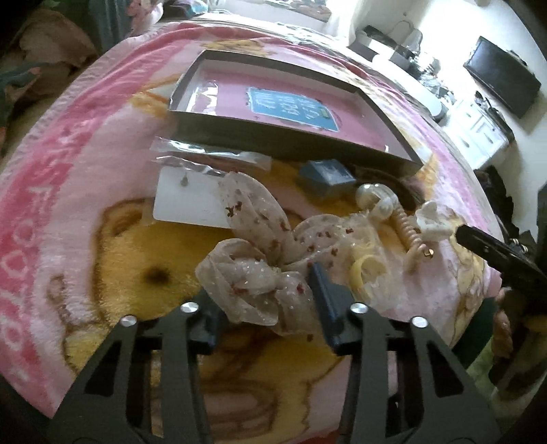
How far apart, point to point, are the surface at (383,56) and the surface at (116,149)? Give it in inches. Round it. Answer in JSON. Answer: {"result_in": 103}
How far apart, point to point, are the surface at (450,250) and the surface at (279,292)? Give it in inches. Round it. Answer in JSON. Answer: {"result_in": 11}
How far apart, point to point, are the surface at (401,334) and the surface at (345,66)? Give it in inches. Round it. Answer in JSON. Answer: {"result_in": 32}
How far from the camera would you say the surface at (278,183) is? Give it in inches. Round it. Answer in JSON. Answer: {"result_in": 7}
